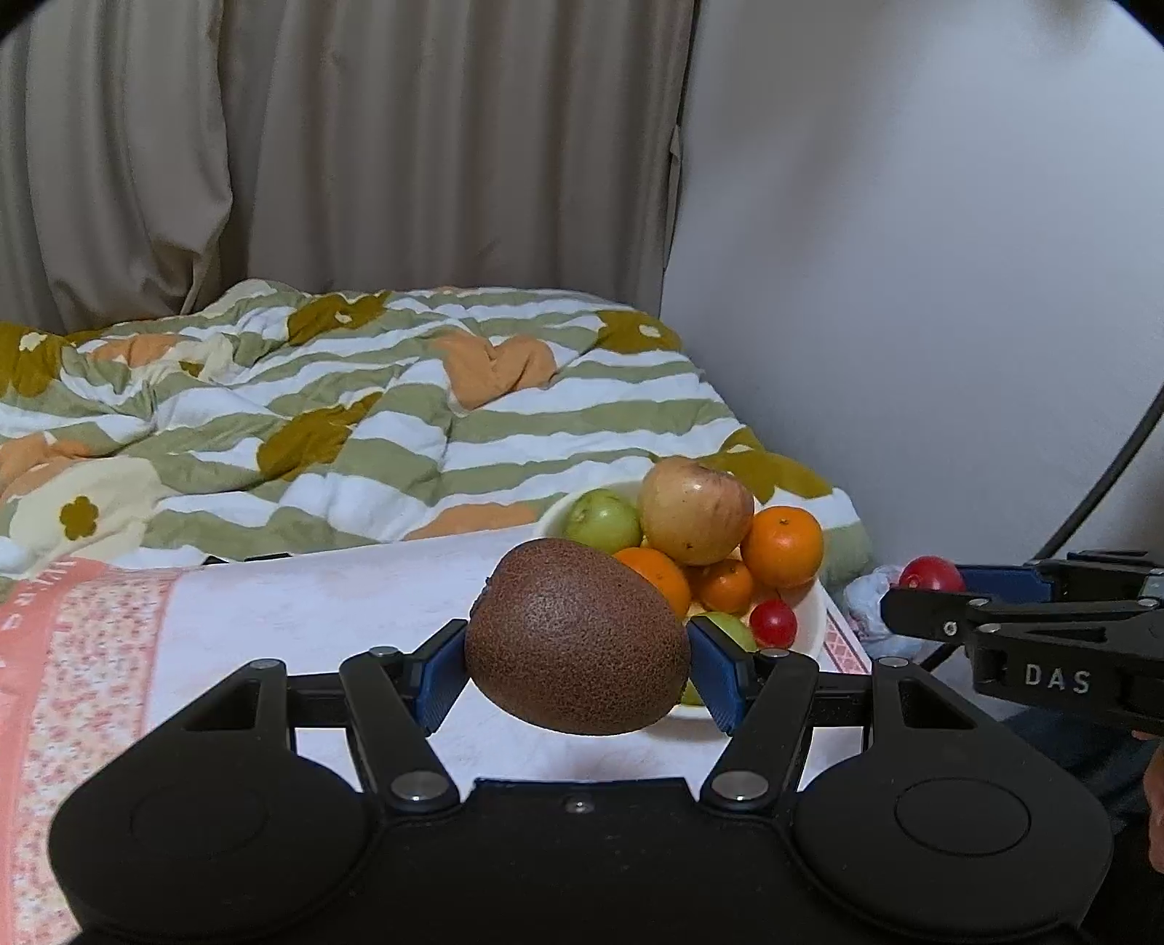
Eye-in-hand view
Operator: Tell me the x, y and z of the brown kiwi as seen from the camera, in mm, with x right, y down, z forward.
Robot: (-2, 33, 129)
